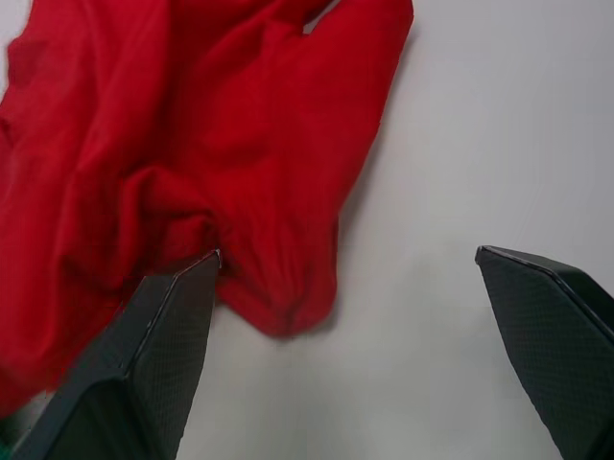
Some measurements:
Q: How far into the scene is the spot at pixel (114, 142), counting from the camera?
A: roughly 105mm
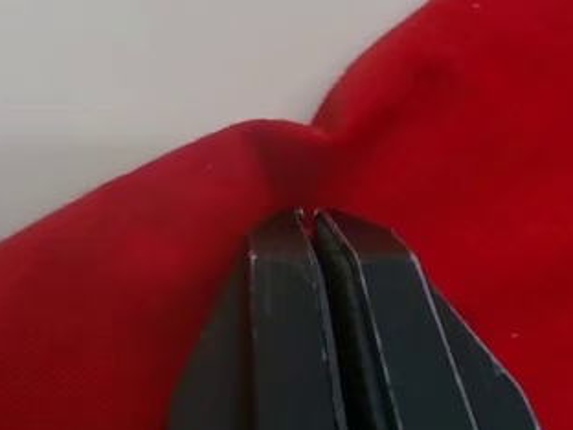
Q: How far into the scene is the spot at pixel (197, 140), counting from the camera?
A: roughly 106mm
